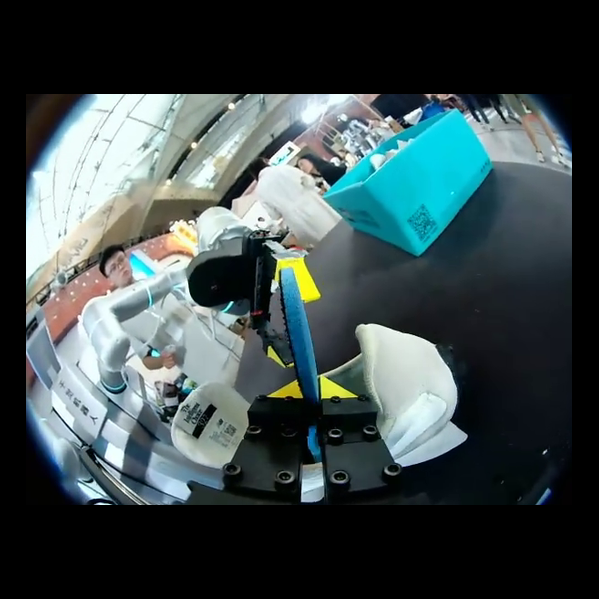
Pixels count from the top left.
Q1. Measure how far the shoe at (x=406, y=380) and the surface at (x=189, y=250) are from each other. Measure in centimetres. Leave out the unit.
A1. 550.2

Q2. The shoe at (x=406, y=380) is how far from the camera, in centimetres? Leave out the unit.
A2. 7.3

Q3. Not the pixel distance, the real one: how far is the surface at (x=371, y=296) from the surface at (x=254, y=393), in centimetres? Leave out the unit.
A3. 36.8

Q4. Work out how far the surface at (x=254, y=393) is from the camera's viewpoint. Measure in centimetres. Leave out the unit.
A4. 44.0

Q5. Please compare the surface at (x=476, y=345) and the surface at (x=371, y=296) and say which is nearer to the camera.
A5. surface at (x=476, y=345)

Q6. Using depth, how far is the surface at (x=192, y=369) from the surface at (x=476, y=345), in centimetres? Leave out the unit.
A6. 107.2

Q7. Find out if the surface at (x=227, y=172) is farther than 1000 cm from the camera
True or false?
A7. false

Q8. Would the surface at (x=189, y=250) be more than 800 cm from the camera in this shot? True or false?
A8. false

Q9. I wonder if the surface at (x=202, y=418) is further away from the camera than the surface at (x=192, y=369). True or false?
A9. false

